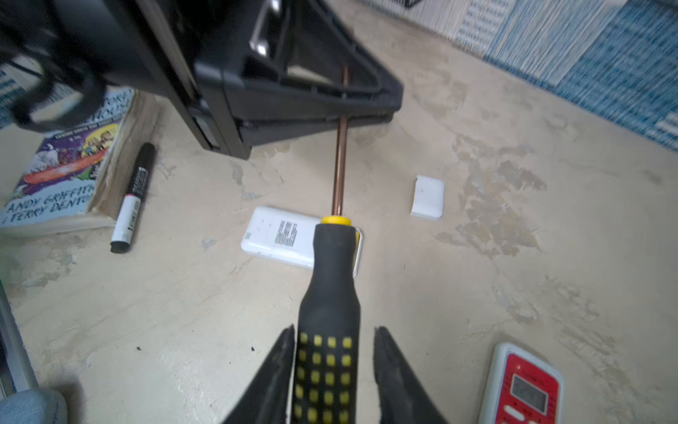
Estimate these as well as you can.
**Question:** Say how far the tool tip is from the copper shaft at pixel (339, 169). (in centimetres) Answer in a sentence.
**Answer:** That's about 7.1 centimetres.

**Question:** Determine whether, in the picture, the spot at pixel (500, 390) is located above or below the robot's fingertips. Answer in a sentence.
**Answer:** In the picture, the spot at pixel (500, 390) is below the robot's fingertips.

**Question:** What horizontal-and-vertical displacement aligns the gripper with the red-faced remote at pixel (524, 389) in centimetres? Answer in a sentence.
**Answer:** Slide 16.2 centimetres to the right and 13.0 centimetres down.

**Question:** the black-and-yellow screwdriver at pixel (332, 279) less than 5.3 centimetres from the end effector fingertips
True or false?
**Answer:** True

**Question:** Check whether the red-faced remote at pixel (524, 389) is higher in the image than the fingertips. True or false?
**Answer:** False.

